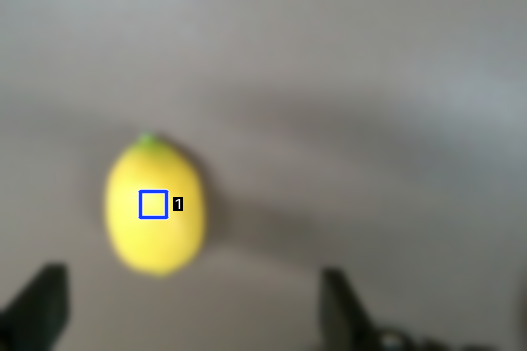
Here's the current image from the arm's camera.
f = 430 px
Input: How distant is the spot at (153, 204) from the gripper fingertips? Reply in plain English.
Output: About 8.6 cm.
